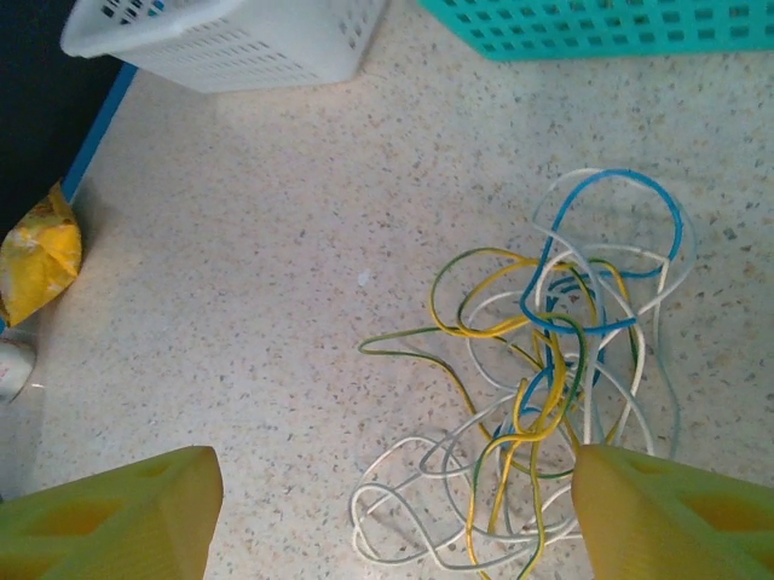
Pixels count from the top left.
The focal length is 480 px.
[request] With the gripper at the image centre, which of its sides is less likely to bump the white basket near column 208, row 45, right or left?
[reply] right
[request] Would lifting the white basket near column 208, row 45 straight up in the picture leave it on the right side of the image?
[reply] no
